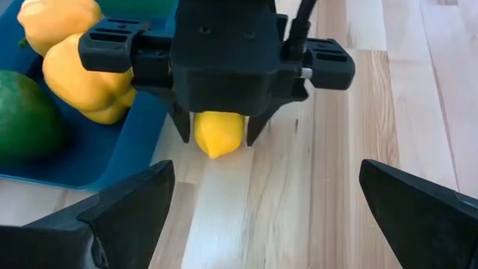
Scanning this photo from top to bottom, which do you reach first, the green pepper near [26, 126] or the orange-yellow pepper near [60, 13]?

the orange-yellow pepper

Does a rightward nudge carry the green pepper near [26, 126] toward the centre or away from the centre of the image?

toward the centre

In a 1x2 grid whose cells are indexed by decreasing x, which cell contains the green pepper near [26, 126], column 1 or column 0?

column 1

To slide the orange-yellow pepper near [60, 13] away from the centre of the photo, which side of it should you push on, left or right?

right

